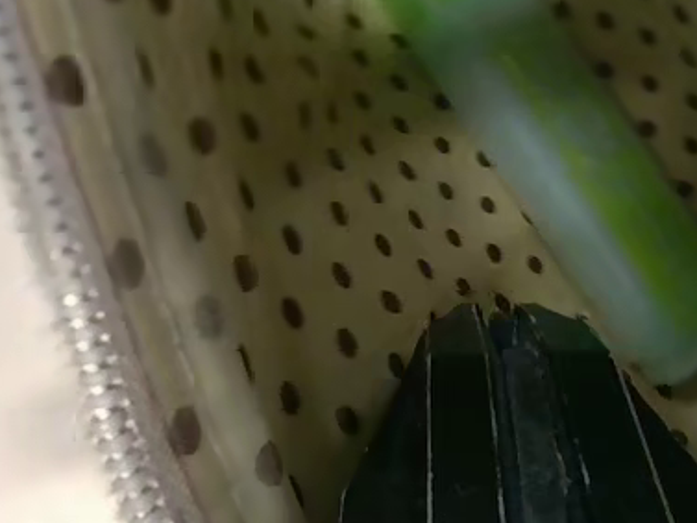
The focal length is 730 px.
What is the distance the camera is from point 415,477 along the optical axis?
0.06m

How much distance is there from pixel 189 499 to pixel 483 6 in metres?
0.09

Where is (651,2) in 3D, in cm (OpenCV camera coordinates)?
(4.8, -4.1, 11.1)

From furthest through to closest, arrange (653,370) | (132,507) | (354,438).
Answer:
(653,370), (354,438), (132,507)

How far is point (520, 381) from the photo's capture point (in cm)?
7.1

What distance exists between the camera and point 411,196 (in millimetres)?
112

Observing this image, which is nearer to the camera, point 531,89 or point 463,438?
point 463,438

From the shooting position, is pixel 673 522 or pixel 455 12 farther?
pixel 455 12

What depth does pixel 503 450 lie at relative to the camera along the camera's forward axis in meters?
0.06

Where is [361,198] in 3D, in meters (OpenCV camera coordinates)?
(0.002, -0.009, 0.106)

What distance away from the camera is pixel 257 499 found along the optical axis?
0.203 feet

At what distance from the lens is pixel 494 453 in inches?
2.51

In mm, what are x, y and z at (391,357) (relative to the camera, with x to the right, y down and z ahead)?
(6, 12, 95)

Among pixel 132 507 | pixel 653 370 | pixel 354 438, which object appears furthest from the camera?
pixel 653 370

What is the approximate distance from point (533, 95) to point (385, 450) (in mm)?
71

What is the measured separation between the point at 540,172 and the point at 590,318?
2.5 cm

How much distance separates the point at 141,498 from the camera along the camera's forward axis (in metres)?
0.06

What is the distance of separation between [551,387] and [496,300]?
0.04m

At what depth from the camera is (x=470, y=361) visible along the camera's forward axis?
2.93 inches

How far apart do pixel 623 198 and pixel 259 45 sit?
2.53 inches

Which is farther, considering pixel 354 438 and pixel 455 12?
pixel 455 12

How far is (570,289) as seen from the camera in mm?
114
